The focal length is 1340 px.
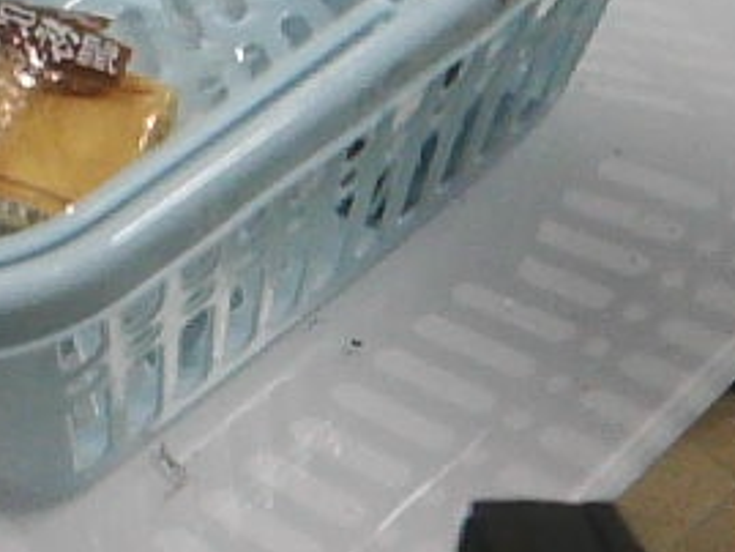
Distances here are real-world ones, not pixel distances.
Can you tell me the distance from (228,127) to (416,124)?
12.3 centimetres

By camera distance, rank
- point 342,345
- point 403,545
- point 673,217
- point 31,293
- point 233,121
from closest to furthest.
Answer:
point 31,293, point 233,121, point 403,545, point 342,345, point 673,217

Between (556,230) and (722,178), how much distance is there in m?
0.065

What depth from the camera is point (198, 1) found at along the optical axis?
519 millimetres

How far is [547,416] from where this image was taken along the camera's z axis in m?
0.446

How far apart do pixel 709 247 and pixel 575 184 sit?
0.050 m

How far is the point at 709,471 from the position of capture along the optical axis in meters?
1.281

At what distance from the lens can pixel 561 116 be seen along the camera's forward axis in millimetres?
510

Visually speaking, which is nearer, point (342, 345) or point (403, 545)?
point (403, 545)

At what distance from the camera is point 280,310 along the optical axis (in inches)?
16.74

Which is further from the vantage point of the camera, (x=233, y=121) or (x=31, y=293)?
(x=233, y=121)

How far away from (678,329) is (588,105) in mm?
97

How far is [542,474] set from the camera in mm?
435

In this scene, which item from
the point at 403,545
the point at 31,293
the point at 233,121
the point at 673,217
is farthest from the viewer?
the point at 673,217

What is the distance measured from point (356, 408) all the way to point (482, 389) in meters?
0.042

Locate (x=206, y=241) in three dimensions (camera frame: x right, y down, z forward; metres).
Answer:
(-0.033, -0.007, 0.275)

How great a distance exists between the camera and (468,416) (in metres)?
0.443

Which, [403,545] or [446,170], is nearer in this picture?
[403,545]

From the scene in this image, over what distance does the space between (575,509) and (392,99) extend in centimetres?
19.2

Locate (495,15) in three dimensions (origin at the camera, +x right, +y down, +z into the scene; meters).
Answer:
(0.028, -0.058, 0.305)

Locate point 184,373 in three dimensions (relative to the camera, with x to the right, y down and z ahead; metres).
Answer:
(-0.055, 0.029, 0.400)

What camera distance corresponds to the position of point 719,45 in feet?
1.750

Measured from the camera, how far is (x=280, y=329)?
439 mm
